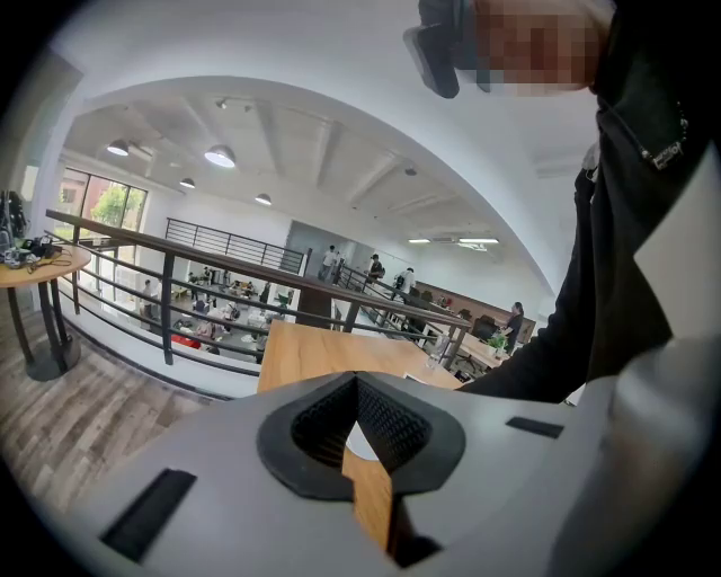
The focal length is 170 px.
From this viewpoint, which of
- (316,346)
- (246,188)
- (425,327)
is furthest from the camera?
(246,188)

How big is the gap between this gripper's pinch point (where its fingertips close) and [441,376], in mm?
899

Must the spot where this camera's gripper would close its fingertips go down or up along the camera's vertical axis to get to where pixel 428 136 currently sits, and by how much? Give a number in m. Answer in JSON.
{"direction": "up", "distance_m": 1.085}

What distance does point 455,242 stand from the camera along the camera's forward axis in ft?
13.546

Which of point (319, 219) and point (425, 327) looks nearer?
point (425, 327)

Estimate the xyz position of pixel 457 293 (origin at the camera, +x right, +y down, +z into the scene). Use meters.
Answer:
(3.097, 0.123, 4.886)

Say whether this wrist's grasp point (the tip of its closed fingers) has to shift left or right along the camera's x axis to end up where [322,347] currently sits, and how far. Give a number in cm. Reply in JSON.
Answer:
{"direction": "left", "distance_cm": 17.4}

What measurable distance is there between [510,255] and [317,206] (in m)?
5.992

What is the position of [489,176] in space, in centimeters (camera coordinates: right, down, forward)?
(113.5, -98.3, 110.4)

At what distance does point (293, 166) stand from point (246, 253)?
3096mm

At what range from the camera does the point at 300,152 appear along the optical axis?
3.383 metres

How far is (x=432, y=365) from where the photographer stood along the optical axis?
839 millimetres

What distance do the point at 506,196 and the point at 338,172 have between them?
163.60 inches

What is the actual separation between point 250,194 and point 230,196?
0.679 meters

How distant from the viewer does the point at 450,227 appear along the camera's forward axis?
4.406 metres

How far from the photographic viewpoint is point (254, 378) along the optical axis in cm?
106.1

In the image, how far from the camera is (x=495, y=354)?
52.62 inches

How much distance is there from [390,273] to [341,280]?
6.597ft

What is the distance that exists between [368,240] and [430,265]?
248.8 cm

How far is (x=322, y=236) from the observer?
5.879 meters

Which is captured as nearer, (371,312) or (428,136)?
(428,136)

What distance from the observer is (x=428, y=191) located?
11.090 feet

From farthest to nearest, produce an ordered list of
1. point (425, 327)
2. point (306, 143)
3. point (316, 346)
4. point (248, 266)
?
1. point (306, 143)
2. point (425, 327)
3. point (248, 266)
4. point (316, 346)

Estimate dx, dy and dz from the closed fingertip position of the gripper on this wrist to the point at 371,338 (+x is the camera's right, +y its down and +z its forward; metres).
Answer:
(0.071, 0.252, 0.926)

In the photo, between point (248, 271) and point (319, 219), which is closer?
point (248, 271)

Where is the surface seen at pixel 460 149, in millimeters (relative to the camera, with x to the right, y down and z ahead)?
(775, -1071, 970)

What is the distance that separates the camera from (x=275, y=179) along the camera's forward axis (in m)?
4.663
